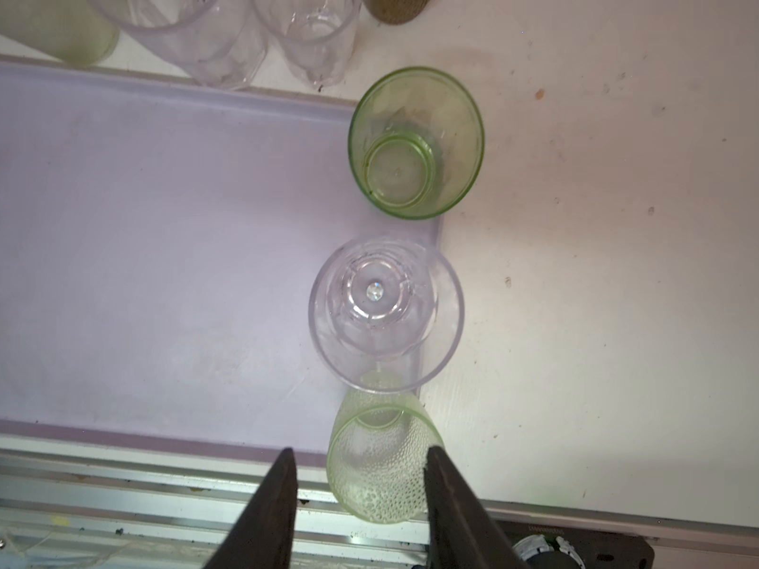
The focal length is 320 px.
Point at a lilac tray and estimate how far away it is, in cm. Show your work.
Pixel: (116, 247)
Endpoints: (151, 449), (193, 87)
Apparent size = sqrt((193 - 151)^2 + (449 - 87)^2) = 364 px
Real size: about 27.6 cm
Distance = focal length * real size / apparent size = 320 * 27.6 / 364 = 24.3 cm
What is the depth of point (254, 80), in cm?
24.0
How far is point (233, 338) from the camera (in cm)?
26.4
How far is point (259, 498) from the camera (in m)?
0.07
